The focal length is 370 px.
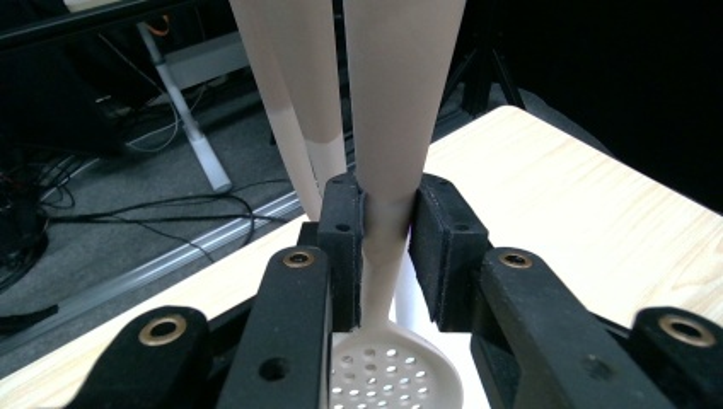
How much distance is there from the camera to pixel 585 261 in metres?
0.427

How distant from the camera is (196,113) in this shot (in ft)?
6.005

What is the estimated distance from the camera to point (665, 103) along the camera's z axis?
106.8 centimetres

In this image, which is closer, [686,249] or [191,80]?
[686,249]

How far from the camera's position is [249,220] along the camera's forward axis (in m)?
1.342

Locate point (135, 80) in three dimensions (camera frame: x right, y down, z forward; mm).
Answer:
(-1047, -575, 1706)

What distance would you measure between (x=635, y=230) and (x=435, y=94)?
496 millimetres

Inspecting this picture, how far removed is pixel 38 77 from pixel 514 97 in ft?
5.687

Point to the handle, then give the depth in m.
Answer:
(401, 86), 0.073 m

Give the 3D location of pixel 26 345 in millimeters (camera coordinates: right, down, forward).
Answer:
(-982, 412, 1080)

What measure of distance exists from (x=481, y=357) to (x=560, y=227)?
17.51 inches

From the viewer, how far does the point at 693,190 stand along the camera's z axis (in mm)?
1118

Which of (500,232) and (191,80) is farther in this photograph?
(191,80)

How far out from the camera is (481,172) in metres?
0.535

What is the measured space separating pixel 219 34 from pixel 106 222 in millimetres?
868

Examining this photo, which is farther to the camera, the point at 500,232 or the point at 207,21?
the point at 207,21

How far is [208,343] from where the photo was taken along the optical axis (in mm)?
63

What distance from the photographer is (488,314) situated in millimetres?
77
